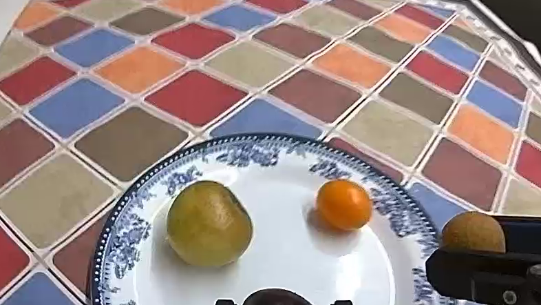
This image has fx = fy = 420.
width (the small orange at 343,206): 1.5 in
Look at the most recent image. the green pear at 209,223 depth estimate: 8.7 in
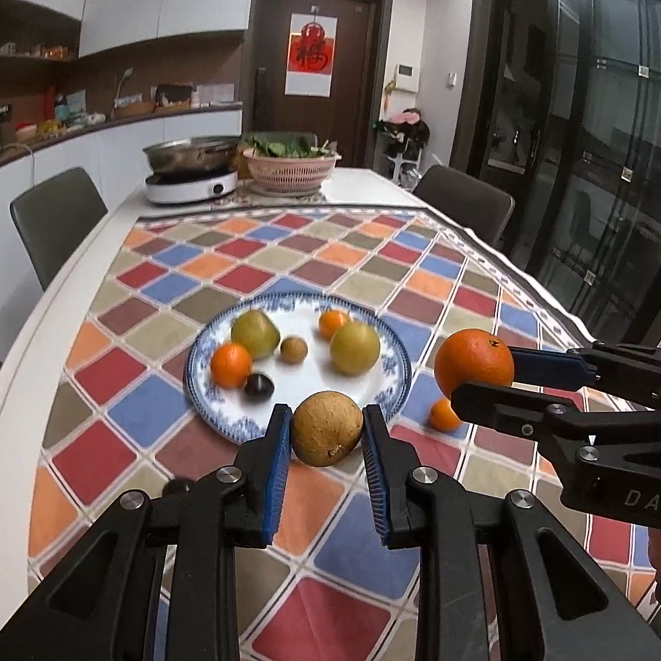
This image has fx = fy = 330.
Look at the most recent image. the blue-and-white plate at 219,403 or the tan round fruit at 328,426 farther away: the blue-and-white plate
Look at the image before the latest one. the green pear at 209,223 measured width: 1.9 in
